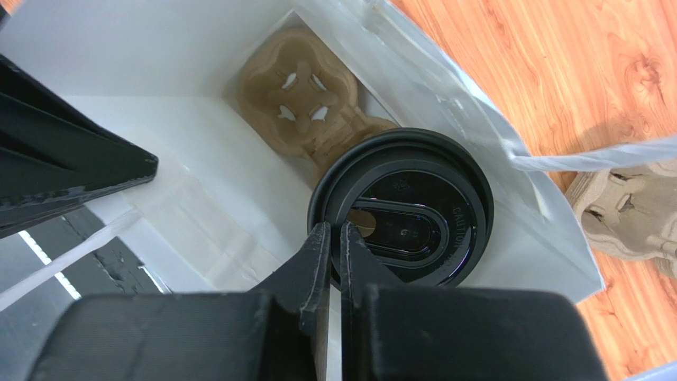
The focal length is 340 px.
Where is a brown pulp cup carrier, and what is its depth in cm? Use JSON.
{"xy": [297, 85], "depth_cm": 36.4}
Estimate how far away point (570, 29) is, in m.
0.34
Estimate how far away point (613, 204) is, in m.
0.37
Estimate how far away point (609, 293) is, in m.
0.42
